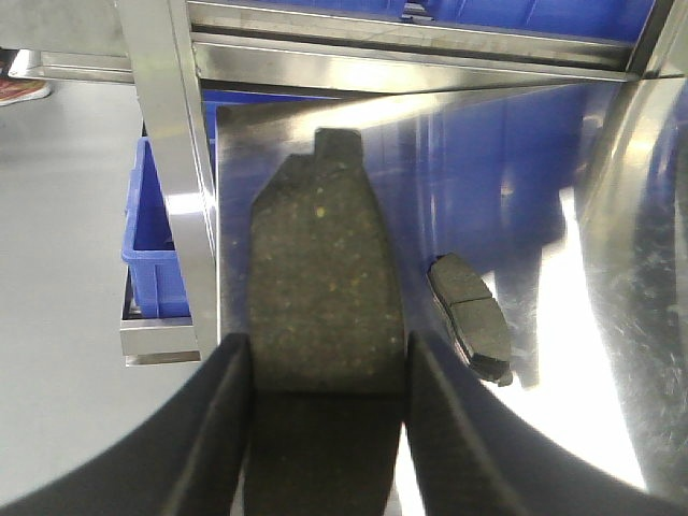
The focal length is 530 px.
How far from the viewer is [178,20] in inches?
20.68

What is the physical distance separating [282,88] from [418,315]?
0.338 metres

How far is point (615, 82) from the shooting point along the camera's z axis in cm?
67.6

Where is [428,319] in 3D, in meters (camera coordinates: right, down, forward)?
(0.071, 0.060, 0.380)

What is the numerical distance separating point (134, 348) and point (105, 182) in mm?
1008

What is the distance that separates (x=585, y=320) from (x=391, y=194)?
19.1 cm

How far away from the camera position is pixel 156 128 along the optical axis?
587 millimetres

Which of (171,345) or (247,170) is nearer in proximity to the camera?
(247,170)

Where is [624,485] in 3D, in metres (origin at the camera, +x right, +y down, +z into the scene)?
(0.037, 0.031, 0.066)

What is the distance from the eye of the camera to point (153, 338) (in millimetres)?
908

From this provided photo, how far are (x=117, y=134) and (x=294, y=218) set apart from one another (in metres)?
2.040

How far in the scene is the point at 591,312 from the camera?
15.26 inches

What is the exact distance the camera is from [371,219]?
0.116 meters

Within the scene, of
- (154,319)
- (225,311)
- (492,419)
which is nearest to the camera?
(492,419)

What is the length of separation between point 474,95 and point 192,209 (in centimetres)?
37.0

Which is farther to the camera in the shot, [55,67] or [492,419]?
[55,67]

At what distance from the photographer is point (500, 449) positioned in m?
0.072

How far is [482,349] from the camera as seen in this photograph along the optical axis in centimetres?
34.9

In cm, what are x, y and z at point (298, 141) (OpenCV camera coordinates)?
(-3.1, -9.7, 54.7)

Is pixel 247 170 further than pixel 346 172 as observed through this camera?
Yes

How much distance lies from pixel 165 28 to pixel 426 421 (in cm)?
51.8

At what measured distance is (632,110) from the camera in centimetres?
61.7

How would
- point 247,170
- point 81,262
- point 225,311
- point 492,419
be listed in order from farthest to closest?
point 81,262 → point 247,170 → point 225,311 → point 492,419
